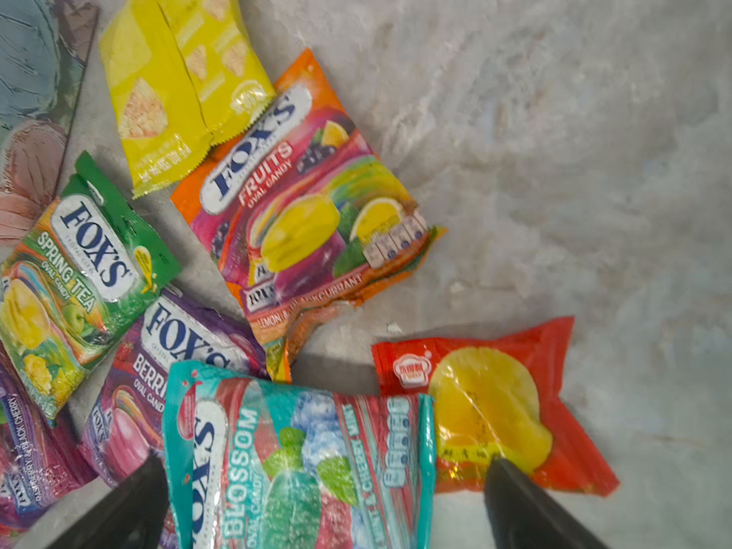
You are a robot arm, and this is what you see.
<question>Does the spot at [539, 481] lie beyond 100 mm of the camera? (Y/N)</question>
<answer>Y</answer>
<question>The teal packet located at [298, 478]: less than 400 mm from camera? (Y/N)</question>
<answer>Y</answer>
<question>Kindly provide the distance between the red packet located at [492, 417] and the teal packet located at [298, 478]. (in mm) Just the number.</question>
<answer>103</answer>
